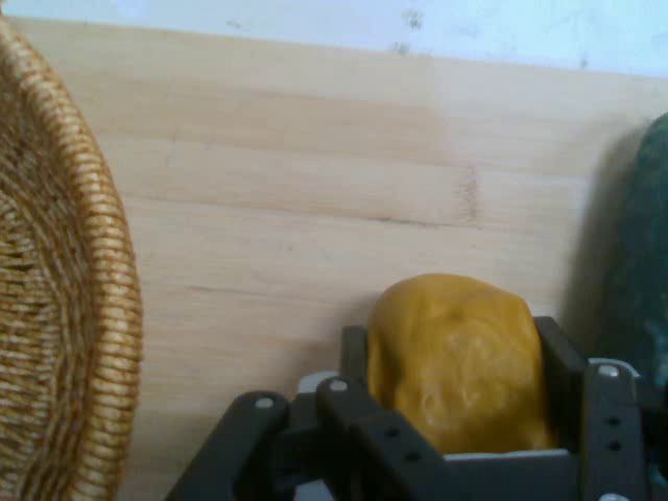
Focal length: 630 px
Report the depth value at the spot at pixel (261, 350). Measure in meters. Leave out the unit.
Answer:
0.231
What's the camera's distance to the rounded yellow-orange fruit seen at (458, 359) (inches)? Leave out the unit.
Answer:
6.2
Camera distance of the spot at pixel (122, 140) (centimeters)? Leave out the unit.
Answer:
24.5
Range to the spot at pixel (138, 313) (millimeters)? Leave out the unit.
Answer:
161
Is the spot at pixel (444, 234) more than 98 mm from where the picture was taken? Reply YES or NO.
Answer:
YES
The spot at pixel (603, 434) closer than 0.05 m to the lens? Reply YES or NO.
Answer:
NO
